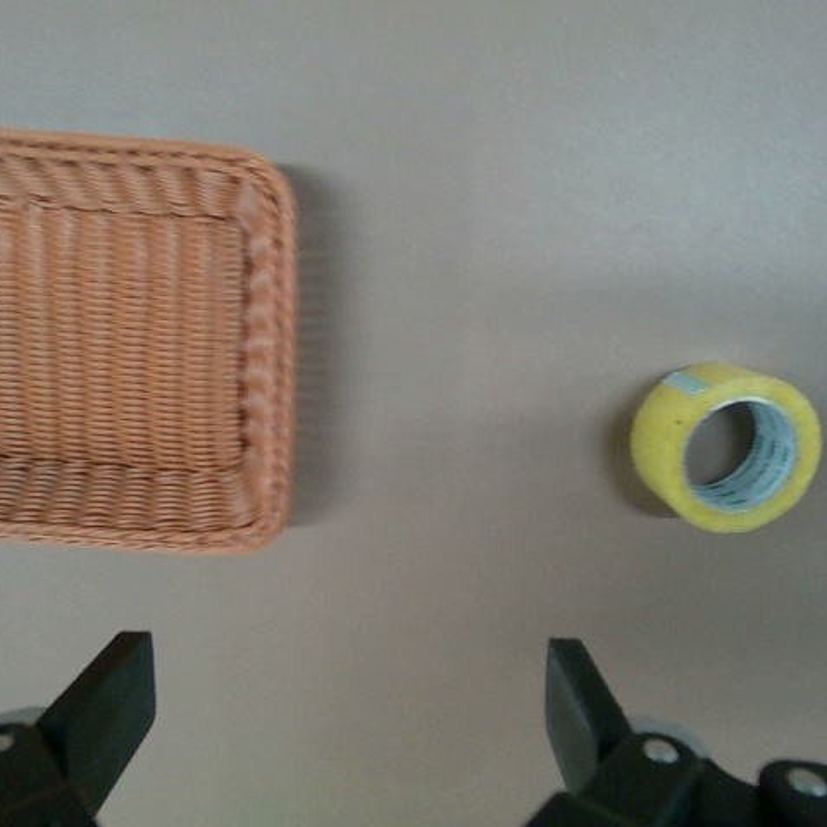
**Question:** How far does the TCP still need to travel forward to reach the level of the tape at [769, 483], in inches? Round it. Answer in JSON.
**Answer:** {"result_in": 12}

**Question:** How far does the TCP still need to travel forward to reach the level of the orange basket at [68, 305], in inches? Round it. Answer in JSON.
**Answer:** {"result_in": 11}

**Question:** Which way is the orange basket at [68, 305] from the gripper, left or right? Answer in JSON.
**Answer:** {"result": "left"}

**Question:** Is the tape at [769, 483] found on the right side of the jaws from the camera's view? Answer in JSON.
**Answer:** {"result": true}

